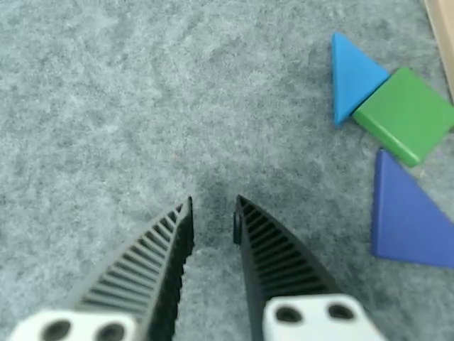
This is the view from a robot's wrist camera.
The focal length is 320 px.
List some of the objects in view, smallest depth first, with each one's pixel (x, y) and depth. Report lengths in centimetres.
1. dark blue triangle block: [408, 226]; 13.7 cm
2. green square block: [409, 118]; 14.3 cm
3. dark blue triangle block: [356, 76]; 15.2 cm
4. wooden tray: [440, 13]; 15.7 cm

